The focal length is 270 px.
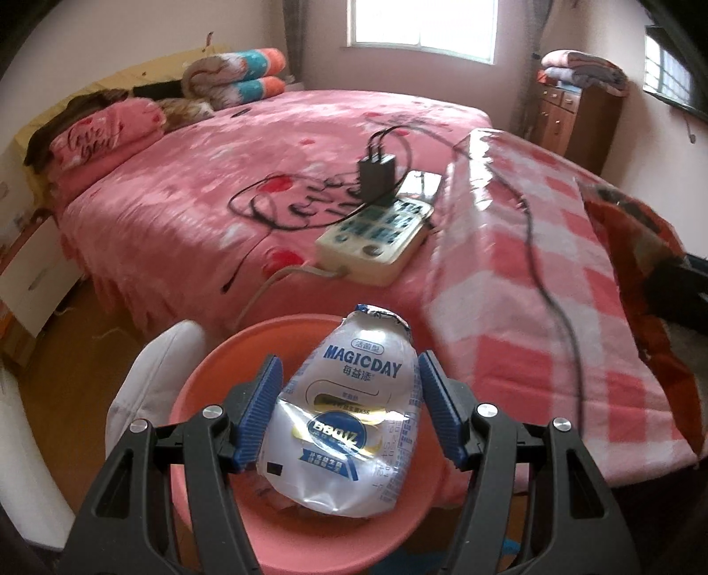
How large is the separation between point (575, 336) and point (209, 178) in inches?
27.51

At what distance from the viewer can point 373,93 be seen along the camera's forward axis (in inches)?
55.25

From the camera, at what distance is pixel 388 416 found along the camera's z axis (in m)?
0.096

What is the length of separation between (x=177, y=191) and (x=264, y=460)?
630 millimetres

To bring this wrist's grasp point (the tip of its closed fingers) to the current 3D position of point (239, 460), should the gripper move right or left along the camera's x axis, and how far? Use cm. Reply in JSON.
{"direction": "left", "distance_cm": 3.1}

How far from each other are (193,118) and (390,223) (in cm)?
144.2

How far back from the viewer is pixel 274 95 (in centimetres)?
152.1

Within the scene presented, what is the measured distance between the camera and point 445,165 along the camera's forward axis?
0.524 metres

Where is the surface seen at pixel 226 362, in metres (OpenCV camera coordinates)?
(-0.105, 0.063, 0.210)

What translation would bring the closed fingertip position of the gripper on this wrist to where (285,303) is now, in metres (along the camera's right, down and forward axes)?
(-0.071, -0.019, 0.163)

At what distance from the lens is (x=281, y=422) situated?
0.300 ft

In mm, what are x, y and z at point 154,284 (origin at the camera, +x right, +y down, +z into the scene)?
(-351, -8, 395)

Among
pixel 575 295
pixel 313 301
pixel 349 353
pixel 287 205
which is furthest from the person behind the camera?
pixel 287 205

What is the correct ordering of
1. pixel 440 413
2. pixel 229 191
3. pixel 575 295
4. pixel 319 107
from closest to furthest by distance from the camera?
pixel 440 413
pixel 575 295
pixel 229 191
pixel 319 107

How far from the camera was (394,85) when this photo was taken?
2.060 meters

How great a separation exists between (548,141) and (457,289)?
202.9 cm

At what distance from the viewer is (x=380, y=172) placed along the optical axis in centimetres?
32.6

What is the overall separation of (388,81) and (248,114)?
1.810 meters

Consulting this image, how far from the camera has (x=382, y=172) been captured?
324 mm

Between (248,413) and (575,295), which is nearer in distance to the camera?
(248,413)

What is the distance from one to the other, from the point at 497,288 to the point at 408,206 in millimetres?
226

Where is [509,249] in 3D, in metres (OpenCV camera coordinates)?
(0.133, -0.033, 0.196)

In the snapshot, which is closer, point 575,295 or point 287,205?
point 575,295

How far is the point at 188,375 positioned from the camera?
0.269 m

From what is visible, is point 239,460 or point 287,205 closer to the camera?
point 239,460

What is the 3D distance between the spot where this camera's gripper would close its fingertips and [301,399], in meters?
0.037

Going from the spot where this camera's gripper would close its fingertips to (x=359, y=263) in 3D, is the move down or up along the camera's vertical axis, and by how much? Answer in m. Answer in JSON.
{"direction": "up", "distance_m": 0.061}
